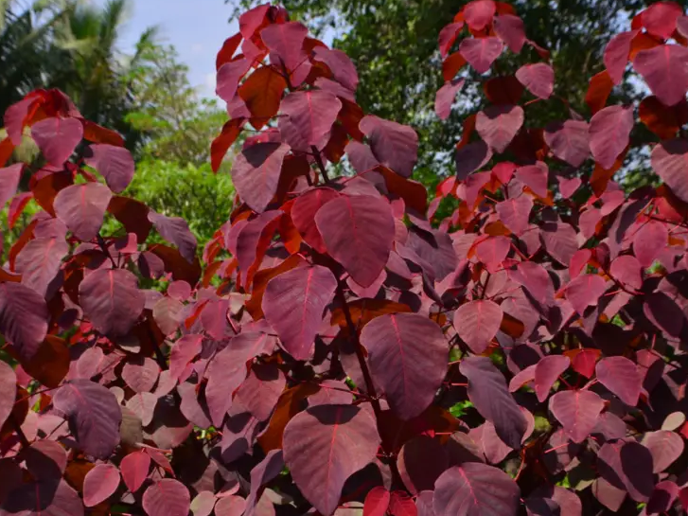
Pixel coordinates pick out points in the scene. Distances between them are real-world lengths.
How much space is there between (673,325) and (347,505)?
0.72 metres

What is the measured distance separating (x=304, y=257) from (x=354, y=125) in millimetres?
324

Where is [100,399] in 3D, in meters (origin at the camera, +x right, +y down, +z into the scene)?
(-0.36, 0.21, 1.05)

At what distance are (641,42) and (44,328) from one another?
1187mm

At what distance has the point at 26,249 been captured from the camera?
1.20 m

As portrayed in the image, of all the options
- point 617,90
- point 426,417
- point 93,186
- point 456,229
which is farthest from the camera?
point 617,90

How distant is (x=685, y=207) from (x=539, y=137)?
0.52 m

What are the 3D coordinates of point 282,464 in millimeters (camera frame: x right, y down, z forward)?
(-88, 295, 1023)

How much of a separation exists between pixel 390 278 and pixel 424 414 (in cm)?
22

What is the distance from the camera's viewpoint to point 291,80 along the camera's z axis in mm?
1078

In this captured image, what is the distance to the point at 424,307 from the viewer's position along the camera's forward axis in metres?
1.46

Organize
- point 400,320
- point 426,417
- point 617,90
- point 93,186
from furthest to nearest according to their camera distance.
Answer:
point 617,90
point 93,186
point 426,417
point 400,320

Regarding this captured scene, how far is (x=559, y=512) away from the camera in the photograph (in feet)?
4.00

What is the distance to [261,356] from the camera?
1185mm

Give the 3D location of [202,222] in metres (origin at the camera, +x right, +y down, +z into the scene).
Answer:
(-1.01, -0.25, 5.12)

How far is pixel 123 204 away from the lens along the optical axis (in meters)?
1.34

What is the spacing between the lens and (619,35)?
1.48 m

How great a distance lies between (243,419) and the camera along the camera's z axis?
117 centimetres

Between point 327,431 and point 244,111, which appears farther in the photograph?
point 244,111

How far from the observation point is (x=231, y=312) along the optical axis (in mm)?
1463

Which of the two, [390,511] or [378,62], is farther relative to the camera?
[378,62]

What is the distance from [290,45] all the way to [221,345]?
580mm
